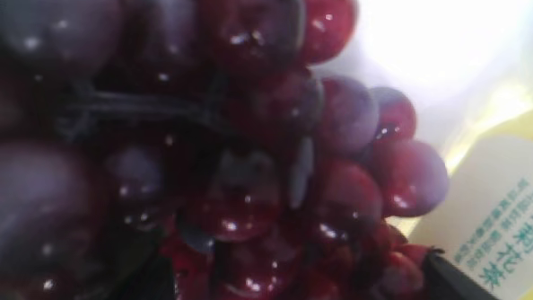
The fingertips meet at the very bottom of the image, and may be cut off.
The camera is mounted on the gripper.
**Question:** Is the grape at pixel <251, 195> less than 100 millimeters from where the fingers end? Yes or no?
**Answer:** Yes.

